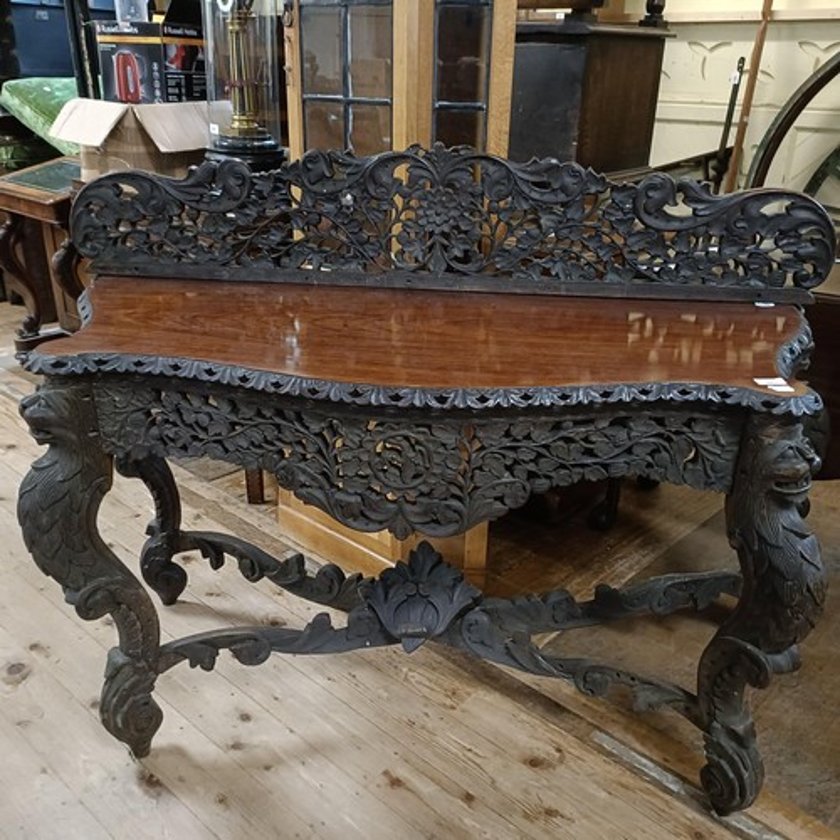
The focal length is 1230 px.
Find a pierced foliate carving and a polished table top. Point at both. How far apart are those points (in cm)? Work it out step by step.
Pierced foliate carving: at (456, 227), depth ~ 224.5 cm
Polished table top: at (439, 338), depth ~ 203.3 cm
Offset in the image plane ~ 21.9 cm
Depth offset = 224.5 - 203.3 = 21.2 cm
Straight-line distance = sqrt(offset in the image plane**2 + depth offset**2) = sqrt(21.9**2 + 21.2**2) = 30.5 cm
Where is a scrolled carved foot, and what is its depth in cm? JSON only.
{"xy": [130, 703], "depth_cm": 225.8}
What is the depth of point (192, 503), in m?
3.184
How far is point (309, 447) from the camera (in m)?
1.991
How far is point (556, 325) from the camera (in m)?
2.095
